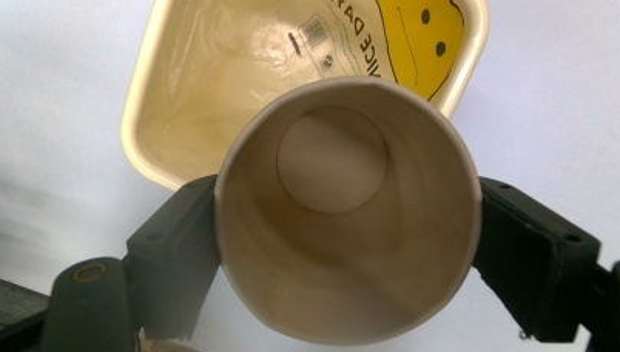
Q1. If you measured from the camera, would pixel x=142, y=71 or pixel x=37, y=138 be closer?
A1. pixel x=142, y=71

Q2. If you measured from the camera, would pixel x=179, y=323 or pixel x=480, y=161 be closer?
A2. pixel x=179, y=323

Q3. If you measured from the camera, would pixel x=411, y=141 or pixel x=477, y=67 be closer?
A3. pixel x=411, y=141

